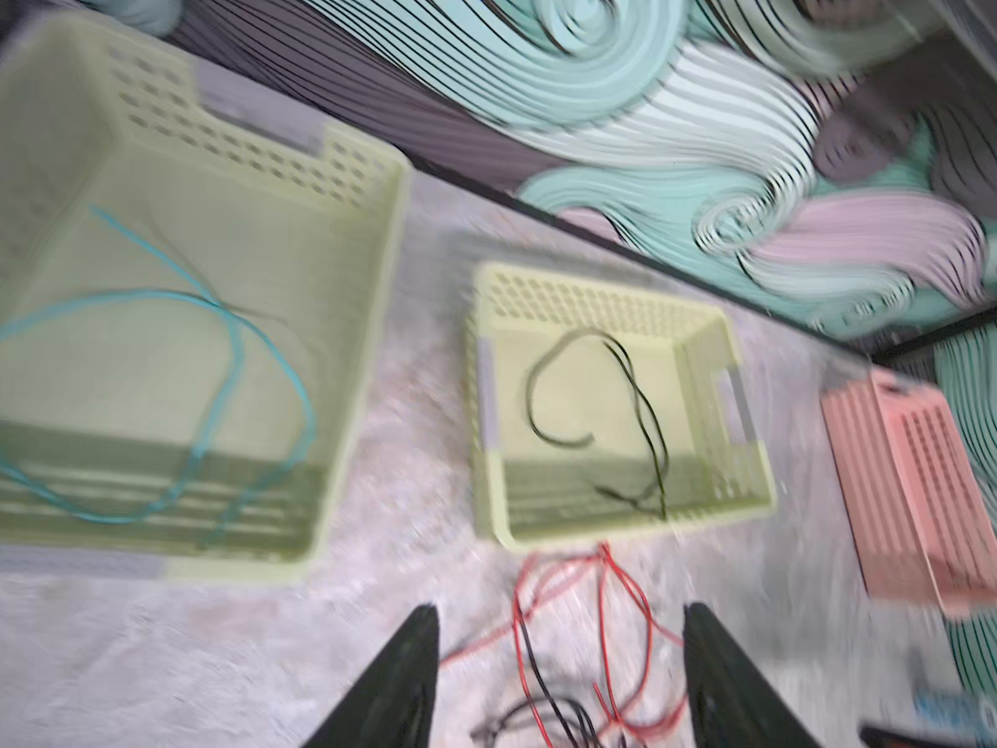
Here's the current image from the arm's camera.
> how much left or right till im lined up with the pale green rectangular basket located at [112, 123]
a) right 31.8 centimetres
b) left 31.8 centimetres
b
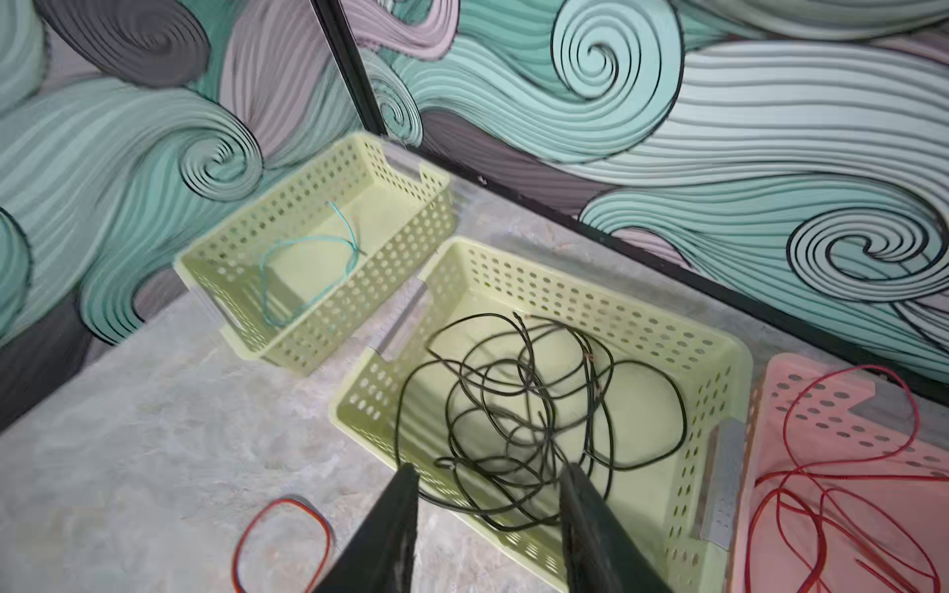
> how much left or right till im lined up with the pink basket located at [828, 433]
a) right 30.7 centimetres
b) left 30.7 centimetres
a
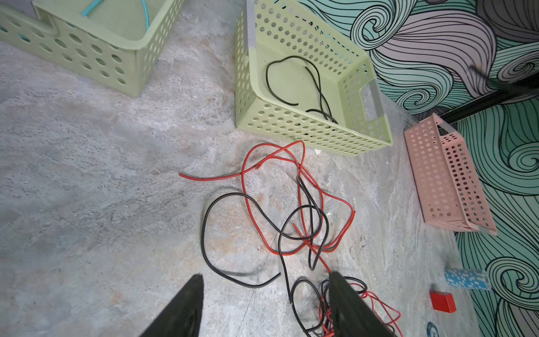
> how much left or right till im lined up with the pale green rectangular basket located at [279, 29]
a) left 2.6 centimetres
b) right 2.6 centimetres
b
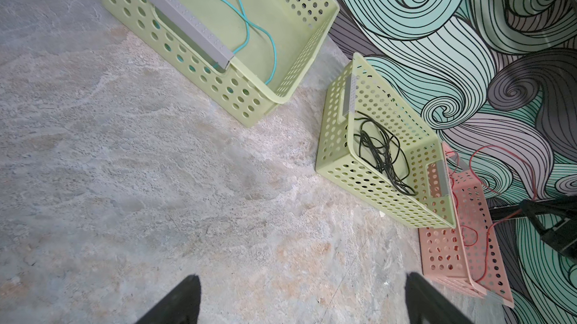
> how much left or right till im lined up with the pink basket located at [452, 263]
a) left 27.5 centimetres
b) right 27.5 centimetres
b
